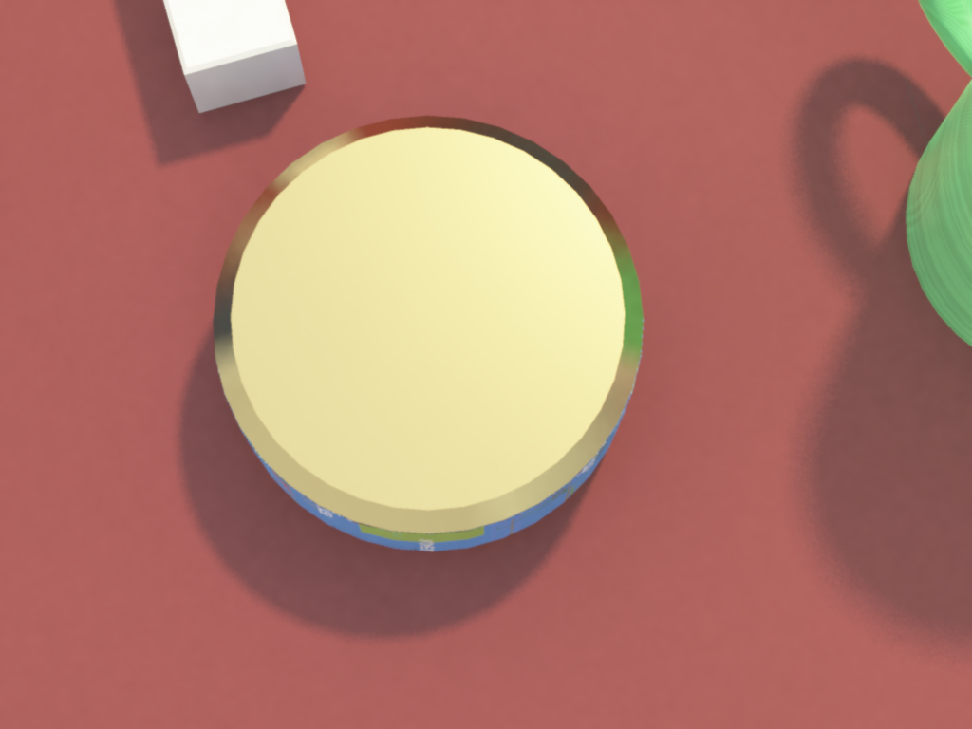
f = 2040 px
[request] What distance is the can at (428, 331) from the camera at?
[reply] 39.8 cm
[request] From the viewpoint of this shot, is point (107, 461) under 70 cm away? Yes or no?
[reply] yes
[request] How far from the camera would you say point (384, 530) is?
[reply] 39.5 cm
